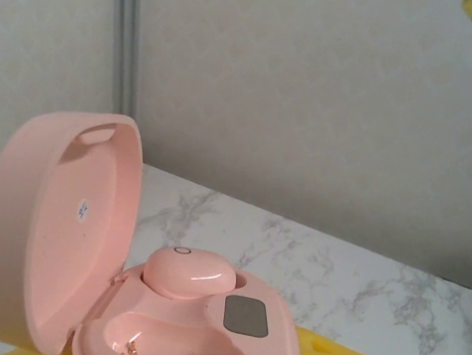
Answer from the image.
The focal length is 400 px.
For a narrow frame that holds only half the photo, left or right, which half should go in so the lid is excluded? Right
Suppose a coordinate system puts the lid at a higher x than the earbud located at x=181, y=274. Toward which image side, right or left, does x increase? Left
